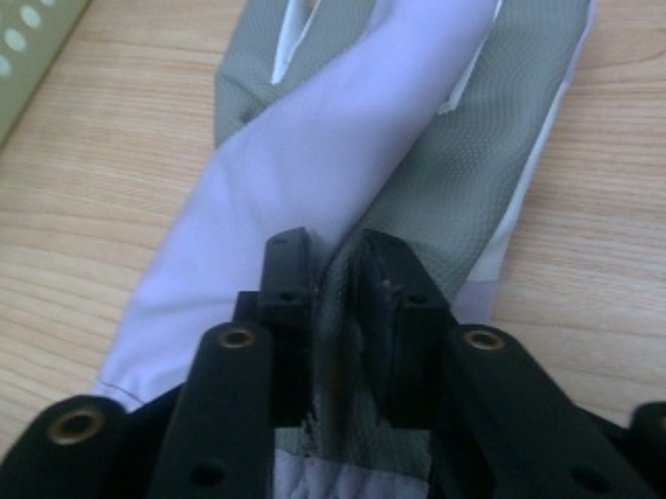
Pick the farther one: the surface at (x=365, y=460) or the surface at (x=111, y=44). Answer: the surface at (x=111, y=44)
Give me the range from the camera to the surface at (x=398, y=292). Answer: 79 millimetres
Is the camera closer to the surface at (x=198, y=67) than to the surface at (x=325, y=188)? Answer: no
